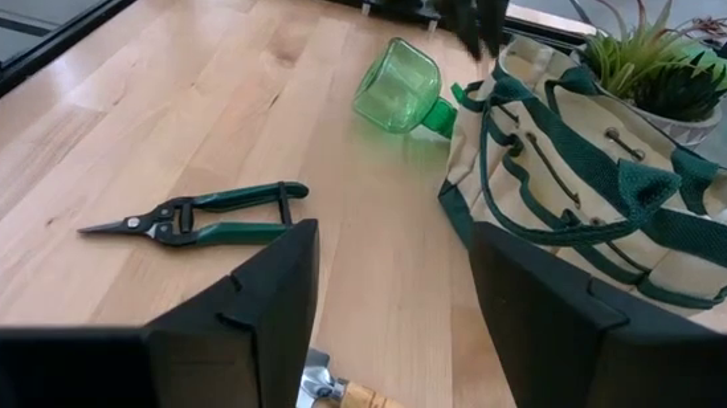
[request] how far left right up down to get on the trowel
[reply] 3.1 centimeters left and 15.6 centimeters down should do it.
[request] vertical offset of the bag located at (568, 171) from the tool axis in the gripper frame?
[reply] The up/down move of the end effector in its own frame that lines it up with the bag located at (568, 171) is 3.0 centimeters down.
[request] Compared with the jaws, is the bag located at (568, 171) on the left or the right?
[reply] Right, as far as I can tell.
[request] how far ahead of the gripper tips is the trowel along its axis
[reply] 9.7 centimeters.
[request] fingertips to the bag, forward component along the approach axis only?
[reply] About 13.0 centimeters along the axis.
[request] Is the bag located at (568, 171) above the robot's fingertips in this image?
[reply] Yes.
